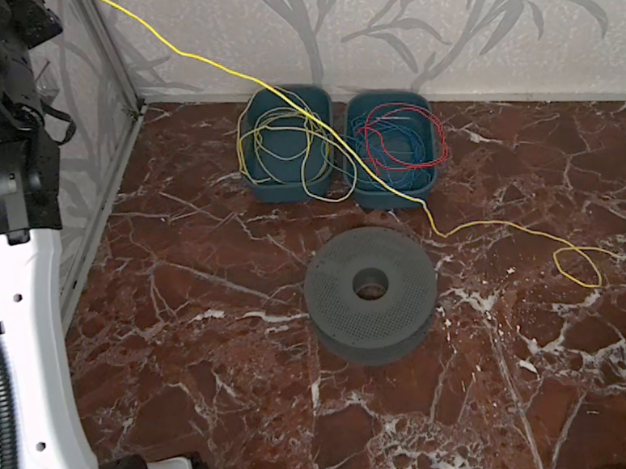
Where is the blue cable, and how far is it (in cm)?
(396, 147), 116.5 cm
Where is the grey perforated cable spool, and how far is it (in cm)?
(370, 291), 96.0 cm
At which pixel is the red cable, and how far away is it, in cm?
(371, 131), 106.3 cm
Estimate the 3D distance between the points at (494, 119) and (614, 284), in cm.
40.3
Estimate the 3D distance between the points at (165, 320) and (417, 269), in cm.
40.4
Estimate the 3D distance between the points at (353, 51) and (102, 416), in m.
0.747
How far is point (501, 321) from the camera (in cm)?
93.4
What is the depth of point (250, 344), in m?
0.910
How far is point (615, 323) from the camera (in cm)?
93.4
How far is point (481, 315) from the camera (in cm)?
93.7
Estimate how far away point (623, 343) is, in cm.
91.2
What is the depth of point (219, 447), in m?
0.815
